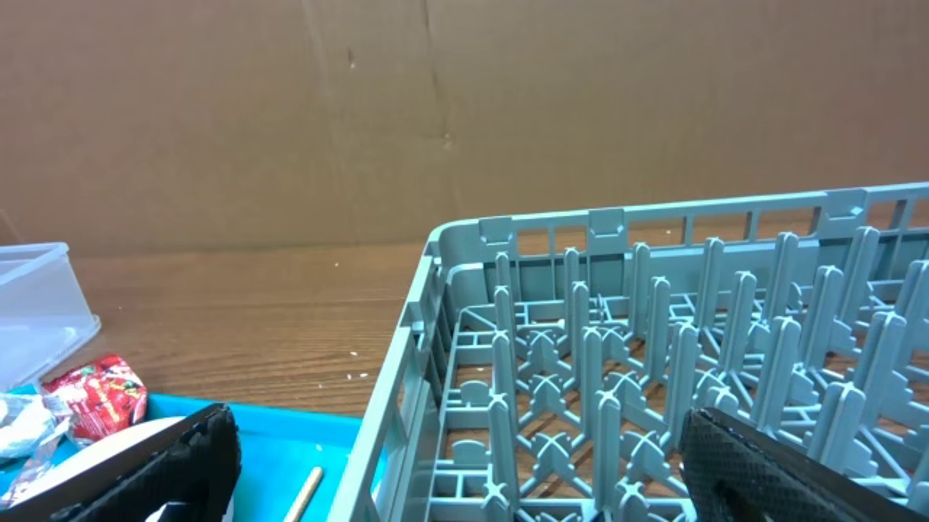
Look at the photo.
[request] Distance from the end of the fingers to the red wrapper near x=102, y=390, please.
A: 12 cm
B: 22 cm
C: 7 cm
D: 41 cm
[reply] D
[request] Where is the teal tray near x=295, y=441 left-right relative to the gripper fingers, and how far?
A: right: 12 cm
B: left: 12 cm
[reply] B
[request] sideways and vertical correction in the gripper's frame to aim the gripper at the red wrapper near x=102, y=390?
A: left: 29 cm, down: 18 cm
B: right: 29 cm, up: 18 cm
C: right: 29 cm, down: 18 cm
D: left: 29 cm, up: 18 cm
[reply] A
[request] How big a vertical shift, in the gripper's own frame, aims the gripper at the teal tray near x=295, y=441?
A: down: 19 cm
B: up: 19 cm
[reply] A
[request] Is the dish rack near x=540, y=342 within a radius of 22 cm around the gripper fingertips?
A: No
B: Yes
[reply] A
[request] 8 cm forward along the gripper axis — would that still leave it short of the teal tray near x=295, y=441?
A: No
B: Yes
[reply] B
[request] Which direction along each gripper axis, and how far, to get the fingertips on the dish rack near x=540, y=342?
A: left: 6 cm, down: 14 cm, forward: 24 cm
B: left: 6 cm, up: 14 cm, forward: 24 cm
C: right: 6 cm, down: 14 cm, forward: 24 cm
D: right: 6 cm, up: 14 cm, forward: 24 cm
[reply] C
